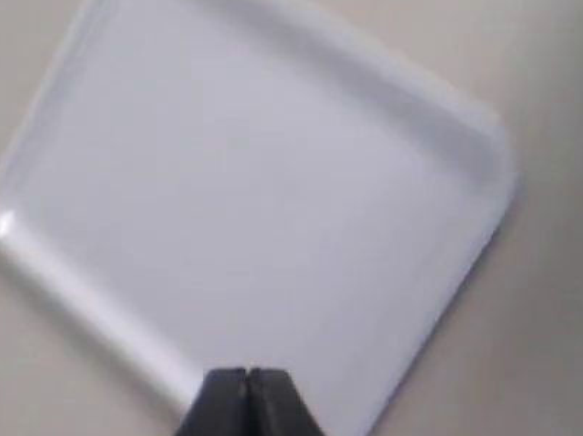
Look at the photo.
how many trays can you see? there's one tray.
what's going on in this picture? a blurry close-up looks down at an empty whitish tray with raised edges on a beige surface, with the dark tips of a gripper at the bottom.
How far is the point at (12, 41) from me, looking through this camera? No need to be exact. The depth is 441mm.
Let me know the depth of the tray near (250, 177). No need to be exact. 390mm.
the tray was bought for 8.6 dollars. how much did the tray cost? the tray cost 8.6 dollars.
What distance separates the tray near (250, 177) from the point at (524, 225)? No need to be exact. Just about 142mm.
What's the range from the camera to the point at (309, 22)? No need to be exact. The point at (309, 22) sits about 387mm away.
